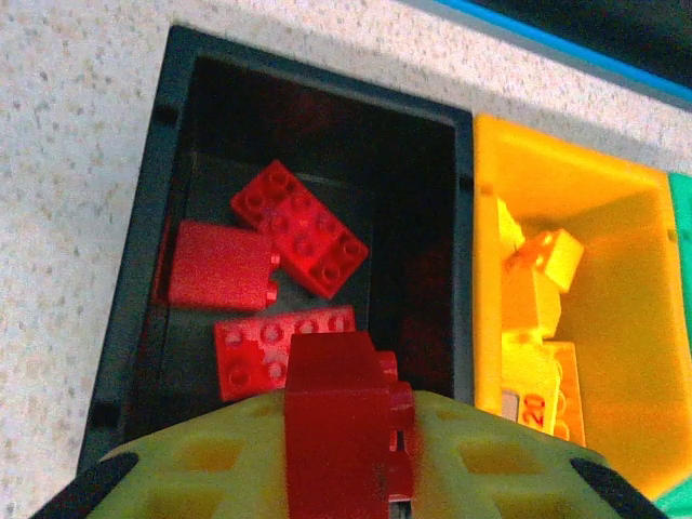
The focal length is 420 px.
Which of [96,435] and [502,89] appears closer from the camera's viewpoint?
[96,435]

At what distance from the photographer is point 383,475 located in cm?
7.7

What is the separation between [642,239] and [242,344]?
0.204 metres

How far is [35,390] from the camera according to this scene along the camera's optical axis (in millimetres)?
170

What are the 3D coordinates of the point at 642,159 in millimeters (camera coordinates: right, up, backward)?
(239, 80, -335)

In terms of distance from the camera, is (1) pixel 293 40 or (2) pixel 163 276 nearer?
(2) pixel 163 276

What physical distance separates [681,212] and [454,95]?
0.146 m

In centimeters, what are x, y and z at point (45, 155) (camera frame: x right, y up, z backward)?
(-13.5, 4.7, -18.8)

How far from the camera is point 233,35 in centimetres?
23.1

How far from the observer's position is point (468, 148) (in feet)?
0.563

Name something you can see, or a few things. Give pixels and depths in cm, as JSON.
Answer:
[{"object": "red brick", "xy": [337, 427], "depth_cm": 7.5}, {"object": "black bin", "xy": [135, 270], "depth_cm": 12.0}, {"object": "yellow bin", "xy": [638, 325], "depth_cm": 21.0}]

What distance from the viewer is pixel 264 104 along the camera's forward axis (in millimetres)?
164

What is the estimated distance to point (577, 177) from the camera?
0.205 meters

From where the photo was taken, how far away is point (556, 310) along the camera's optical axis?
7.88 inches

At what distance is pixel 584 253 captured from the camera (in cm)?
24.3

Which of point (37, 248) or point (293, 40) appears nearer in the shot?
point (37, 248)

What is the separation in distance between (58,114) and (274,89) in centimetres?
11.3

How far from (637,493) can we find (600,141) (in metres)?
0.333
